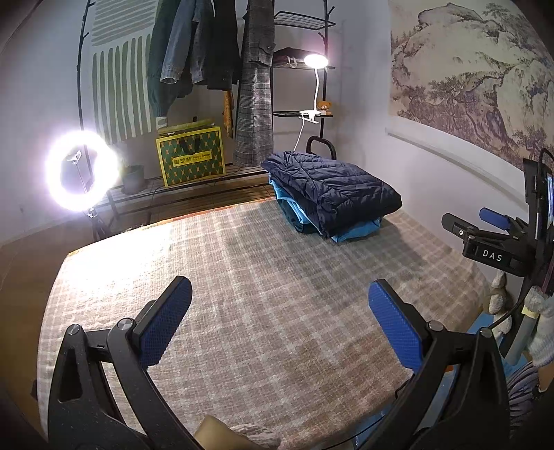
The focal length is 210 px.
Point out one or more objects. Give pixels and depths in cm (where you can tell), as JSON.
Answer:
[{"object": "folded blue garment", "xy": [357, 230], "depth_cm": 52.7}, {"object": "ring light", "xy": [81, 171]}, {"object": "folded navy quilted jacket", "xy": [332, 190], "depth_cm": 51.3}, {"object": "plaid-covered bed", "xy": [242, 277], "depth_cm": 44.6}]

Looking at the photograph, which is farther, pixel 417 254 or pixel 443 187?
pixel 443 187

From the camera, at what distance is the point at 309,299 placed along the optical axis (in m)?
0.40

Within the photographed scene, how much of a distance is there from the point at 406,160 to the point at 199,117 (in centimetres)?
127.6

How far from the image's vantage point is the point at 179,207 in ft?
4.10

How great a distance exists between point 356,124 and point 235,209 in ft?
4.26

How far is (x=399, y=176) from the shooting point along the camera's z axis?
1.21m

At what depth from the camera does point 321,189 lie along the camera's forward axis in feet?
1.68

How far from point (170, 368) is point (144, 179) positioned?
1.10 metres

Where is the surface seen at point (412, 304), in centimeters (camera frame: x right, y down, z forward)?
(29.1, 18.4, 36.7)

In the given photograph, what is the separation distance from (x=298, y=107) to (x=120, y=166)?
50.35 inches

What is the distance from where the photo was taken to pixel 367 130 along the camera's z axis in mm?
1375

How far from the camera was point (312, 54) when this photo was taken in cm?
76.2

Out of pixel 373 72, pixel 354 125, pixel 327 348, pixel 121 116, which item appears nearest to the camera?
pixel 327 348

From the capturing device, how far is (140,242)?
0.53 meters

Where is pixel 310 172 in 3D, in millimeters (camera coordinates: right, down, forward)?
(90, -129, 583)

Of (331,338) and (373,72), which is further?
(373,72)

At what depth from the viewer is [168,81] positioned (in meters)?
0.62
